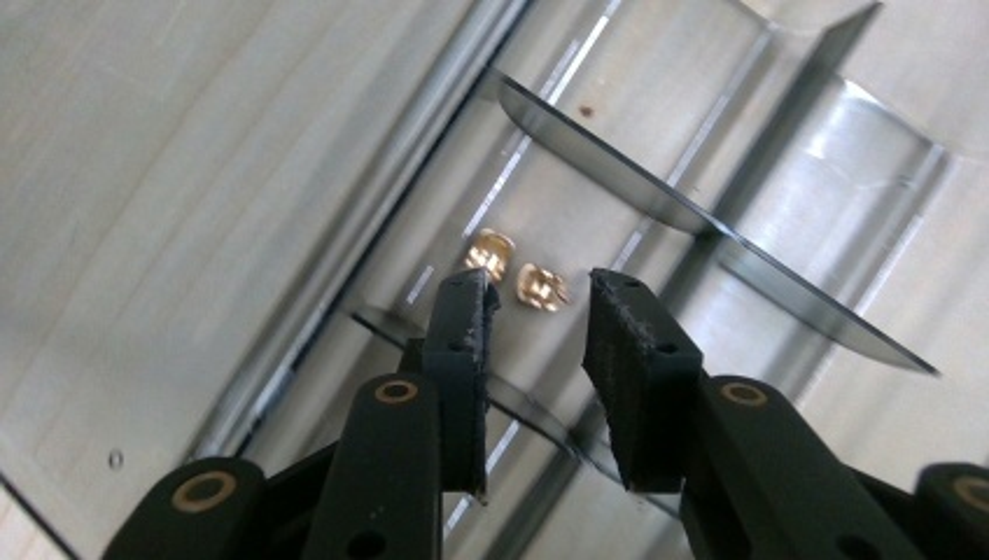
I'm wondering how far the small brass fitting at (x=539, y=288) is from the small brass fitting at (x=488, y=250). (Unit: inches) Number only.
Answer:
0.7
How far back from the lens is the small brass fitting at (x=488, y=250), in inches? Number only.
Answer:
5.2
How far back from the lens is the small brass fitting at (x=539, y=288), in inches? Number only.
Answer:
5.2
